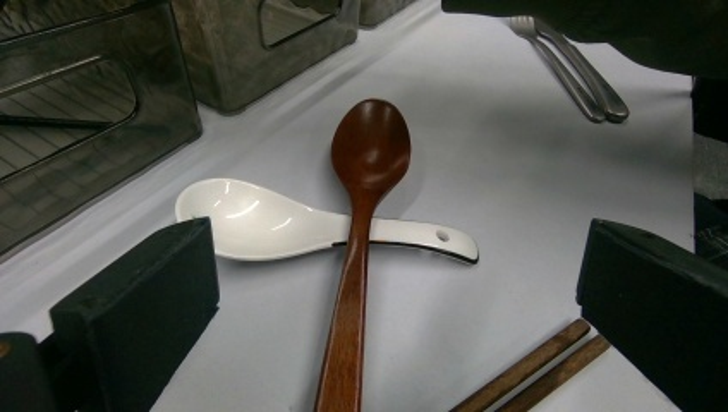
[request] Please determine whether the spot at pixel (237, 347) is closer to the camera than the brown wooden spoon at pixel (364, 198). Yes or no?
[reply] Yes.
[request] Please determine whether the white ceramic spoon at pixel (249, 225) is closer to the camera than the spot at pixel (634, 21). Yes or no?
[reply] Yes.
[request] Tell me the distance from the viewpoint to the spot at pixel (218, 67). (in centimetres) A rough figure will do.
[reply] 21 centimetres.
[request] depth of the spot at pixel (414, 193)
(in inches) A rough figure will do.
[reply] 8 inches.
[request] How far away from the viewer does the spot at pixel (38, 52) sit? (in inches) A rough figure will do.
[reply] 5 inches.
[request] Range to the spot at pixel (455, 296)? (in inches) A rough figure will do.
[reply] 6 inches.
